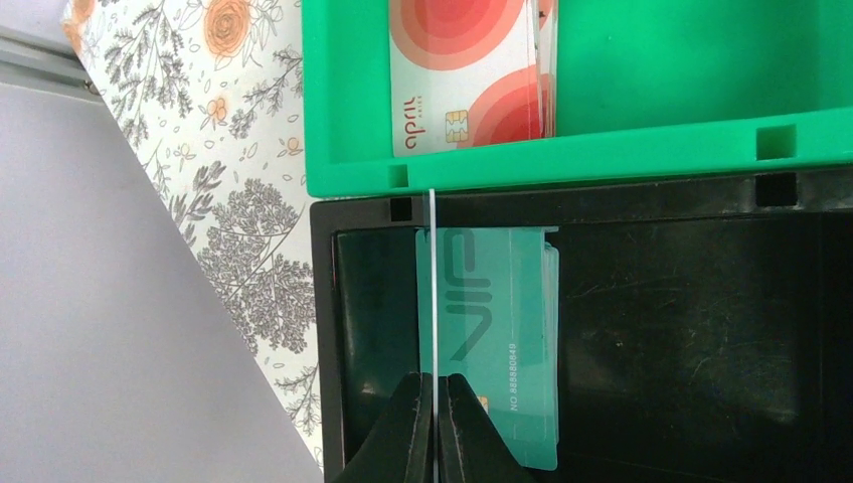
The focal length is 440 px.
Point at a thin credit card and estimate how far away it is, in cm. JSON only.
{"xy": [496, 284], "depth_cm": 17.5}
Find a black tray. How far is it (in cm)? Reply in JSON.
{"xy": [706, 364], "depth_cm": 16.3}
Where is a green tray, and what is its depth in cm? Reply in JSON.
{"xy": [706, 83], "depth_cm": 15.7}
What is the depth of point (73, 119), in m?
0.351
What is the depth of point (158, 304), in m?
0.299
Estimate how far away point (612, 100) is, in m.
0.171
